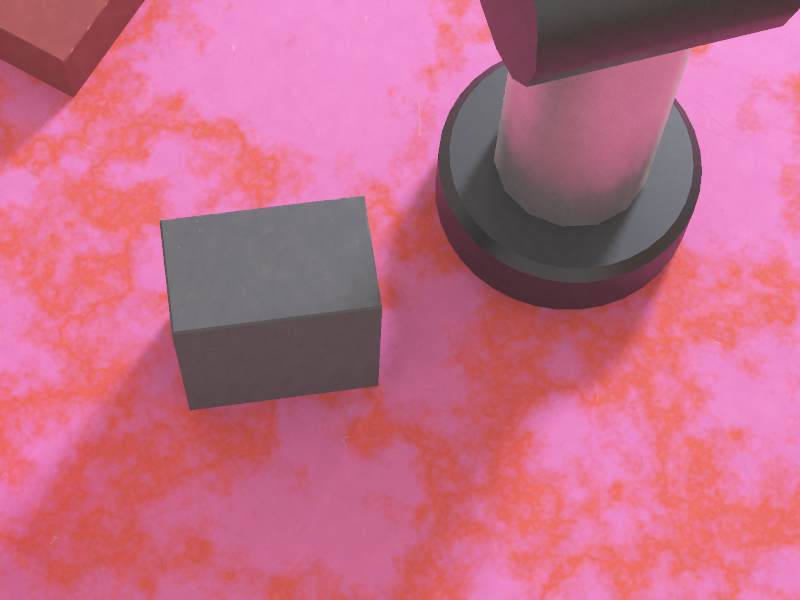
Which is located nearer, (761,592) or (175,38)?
(761,592)

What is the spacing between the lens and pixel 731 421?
0.698 m

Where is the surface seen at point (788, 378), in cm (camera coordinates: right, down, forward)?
(14.9, 3.0, 70.6)

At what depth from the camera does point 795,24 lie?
766 mm

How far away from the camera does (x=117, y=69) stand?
2.457 feet

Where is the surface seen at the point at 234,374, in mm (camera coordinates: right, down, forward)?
(-60, 27, 664)

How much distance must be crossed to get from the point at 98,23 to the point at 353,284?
178 millimetres

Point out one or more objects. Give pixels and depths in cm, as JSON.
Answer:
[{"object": "box", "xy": [273, 301], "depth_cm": 62.5}]

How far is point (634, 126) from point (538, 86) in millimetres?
37

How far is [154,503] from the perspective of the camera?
68.0 cm

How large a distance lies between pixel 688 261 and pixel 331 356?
0.155 meters

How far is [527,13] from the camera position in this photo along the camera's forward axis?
0.534 m

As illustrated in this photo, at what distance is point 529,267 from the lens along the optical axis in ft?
2.246

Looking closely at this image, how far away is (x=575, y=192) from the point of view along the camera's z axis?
662 mm

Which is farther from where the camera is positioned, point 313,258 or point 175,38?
point 175,38

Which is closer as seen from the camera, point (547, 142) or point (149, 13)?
point (547, 142)

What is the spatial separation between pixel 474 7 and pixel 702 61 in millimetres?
97

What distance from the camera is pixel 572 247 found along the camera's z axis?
2.250 feet
